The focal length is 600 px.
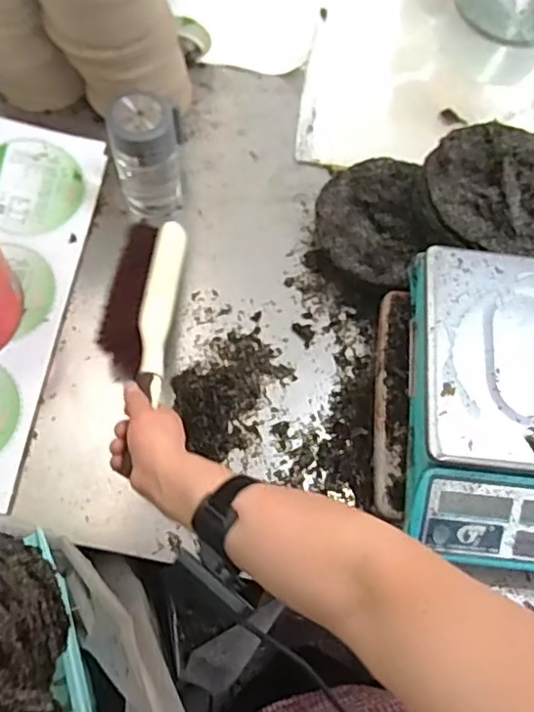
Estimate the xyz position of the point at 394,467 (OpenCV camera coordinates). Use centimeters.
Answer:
(13.8, 12.0, 64.8)

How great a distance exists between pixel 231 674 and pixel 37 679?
0.429m

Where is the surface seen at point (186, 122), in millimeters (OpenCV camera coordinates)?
(-118, -343, 884)

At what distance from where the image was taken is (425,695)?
30.7cm

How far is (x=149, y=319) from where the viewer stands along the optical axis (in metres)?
0.676

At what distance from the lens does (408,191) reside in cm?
79.6

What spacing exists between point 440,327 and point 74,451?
43.0 centimetres

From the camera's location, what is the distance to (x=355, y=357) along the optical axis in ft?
2.495

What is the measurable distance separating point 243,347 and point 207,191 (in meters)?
0.239

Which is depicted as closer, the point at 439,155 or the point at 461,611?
the point at 461,611

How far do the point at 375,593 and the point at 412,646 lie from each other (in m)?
0.041

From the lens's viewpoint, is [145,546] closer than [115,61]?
Yes

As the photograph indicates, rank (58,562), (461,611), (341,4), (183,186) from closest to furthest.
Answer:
(461,611) < (58,562) < (183,186) < (341,4)

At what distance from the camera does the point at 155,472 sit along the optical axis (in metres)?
0.516

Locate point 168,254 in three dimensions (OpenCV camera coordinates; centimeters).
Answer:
(-12.0, -12.4, 74.0)

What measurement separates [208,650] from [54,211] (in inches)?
23.63

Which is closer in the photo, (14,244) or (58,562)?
(58,562)

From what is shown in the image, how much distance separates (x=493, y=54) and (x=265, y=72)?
1.325 feet

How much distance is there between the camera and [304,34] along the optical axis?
94.8 centimetres

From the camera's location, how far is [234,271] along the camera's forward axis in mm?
798

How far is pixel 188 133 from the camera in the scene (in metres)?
0.876

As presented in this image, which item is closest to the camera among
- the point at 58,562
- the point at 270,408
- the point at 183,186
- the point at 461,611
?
the point at 461,611

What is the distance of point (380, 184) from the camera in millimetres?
784
